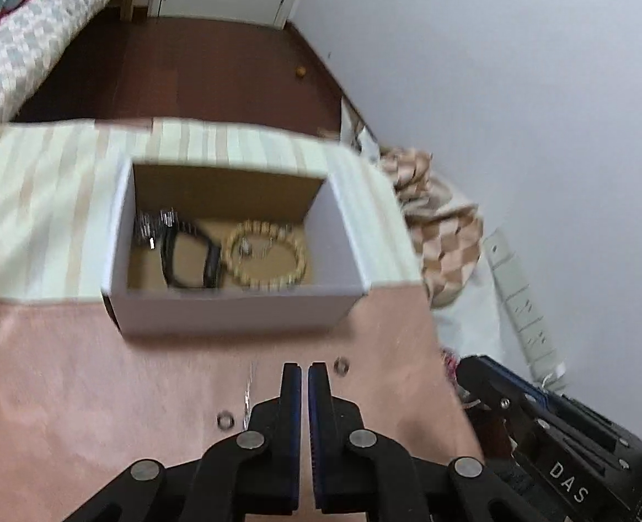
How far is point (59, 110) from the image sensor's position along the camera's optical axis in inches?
34.63

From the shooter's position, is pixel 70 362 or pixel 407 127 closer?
pixel 70 362

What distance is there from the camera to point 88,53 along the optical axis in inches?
44.27

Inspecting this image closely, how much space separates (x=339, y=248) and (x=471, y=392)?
0.16m

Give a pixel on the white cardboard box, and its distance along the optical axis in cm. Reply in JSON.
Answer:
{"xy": [239, 303], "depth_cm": 21.6}

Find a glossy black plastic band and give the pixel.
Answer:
(188,257)

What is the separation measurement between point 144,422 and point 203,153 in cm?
29.1

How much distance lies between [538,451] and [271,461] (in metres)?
0.11

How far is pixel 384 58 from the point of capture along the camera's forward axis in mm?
1181

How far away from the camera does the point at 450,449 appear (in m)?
0.28

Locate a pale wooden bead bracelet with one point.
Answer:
(266, 263)

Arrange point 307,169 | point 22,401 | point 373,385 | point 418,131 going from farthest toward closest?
point 418,131
point 307,169
point 373,385
point 22,401

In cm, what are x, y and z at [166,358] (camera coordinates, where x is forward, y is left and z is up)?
(22.9, 11.7, -7.3)

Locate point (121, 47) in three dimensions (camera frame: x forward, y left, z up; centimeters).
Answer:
(123.5, 97.7, 110.6)

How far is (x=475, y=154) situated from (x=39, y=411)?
105.2 cm

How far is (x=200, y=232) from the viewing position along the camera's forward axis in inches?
11.12

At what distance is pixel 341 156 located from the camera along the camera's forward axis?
1.438 ft

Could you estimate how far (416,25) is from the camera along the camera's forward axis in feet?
3.25

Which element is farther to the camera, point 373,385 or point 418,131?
point 418,131

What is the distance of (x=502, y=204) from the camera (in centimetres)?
81.2
